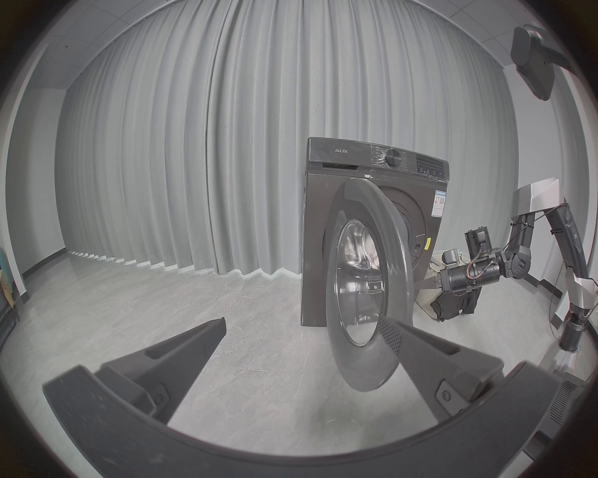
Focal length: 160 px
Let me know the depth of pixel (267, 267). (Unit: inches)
47.7 in.

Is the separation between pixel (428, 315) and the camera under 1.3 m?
Yes.

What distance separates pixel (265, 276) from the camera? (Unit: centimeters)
121.5 cm.

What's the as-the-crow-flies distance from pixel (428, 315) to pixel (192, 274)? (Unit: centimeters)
172.1 cm.

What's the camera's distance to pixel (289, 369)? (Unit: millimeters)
549 mm.

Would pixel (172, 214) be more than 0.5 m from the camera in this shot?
Yes.

